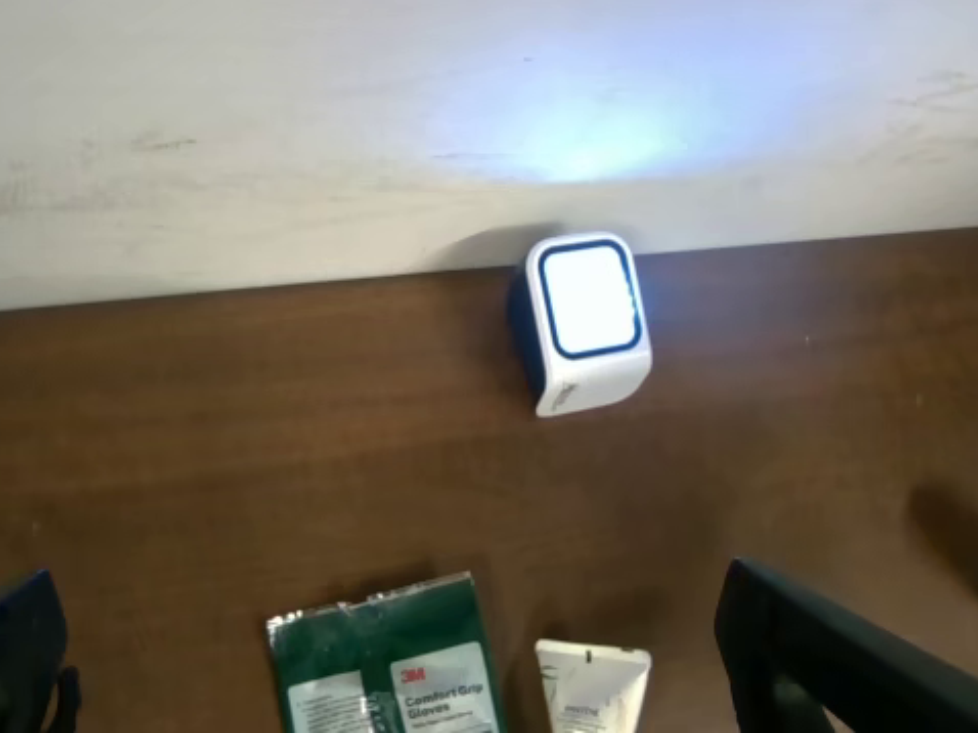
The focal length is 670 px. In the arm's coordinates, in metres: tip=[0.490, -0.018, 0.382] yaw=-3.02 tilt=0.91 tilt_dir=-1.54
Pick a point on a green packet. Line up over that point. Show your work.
Green packet: pixel (385, 658)
Where the gripper would land: (323, 666)
Error right in the picture ≈ 0.040 m
Error up in the picture ≈ 0.005 m
Picture right, in the arm's axes = (cos(yaw), sin(yaw)) = (cos(-3.02), sin(-3.02)) = (-0.993, -0.121)
Picture up, in the arm's axes = (-sin(yaw), cos(yaw)) = (0.121, -0.993)
Move = error right × picture right + error up × picture up = 0.040 × (-0.993, -0.121) + 0.005 × (0.121, -0.993) = (-0.039, -0.010) m
Goal = tip + move = (0.490, -0.018) + (-0.039, -0.010) = (0.451, -0.028) m
Distance to move = √((-0.039)² + (-0.010)²) = 0.040 m
Already lined up (within 0.02 m)? 0.040 ≥ 0.02, so no
